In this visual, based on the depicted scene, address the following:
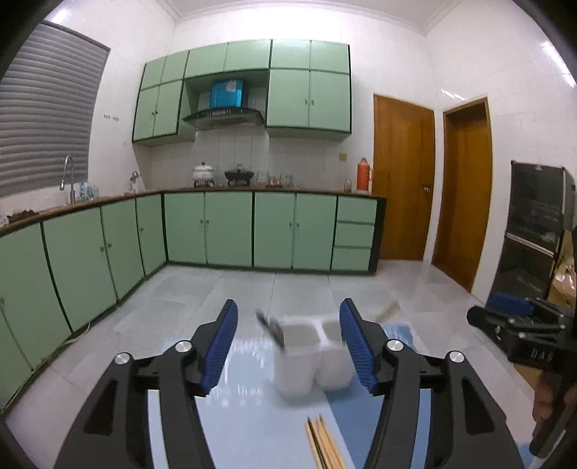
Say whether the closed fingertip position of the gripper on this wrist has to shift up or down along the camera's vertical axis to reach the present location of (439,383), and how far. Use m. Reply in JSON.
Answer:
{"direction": "down", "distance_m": 0.017}

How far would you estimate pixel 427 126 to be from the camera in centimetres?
208.3

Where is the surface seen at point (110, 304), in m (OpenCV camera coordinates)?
(-1.255, 0.414, 1.141)

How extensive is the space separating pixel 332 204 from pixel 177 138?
5.897 ft

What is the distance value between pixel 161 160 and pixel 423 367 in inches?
116.34

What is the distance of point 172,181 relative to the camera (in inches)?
92.45

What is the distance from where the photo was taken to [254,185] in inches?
82.12

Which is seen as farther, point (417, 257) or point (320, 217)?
point (417, 257)

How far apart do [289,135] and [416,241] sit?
2.010 meters

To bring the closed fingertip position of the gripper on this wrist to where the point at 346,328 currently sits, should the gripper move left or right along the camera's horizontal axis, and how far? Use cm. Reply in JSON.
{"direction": "right", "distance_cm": 3.1}

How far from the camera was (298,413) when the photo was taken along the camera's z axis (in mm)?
283

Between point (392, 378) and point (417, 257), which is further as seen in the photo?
point (417, 257)

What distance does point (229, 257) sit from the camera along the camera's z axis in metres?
2.047

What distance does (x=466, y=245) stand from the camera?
6.313 feet

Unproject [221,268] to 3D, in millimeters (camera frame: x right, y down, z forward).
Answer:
(-659, 224, 2099)

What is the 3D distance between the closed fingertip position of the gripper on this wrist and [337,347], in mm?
212

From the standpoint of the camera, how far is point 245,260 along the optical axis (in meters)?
2.048

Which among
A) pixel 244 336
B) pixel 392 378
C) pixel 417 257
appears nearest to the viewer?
pixel 392 378

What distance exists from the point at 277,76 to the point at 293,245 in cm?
162.5

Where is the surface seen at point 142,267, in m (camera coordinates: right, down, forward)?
(-1.261, 0.187, 1.605)

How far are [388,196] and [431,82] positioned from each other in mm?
1830

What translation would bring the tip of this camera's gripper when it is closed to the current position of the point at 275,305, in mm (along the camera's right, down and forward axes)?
(-90, 393, 1401)

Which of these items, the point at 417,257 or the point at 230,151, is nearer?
the point at 230,151

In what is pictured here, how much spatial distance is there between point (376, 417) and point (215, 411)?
26.5 centimetres

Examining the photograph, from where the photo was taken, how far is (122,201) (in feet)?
4.209

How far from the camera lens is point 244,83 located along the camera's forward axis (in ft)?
6.235

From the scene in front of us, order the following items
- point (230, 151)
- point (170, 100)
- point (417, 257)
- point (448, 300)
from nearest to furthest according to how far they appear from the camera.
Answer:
point (448, 300) → point (170, 100) → point (230, 151) → point (417, 257)
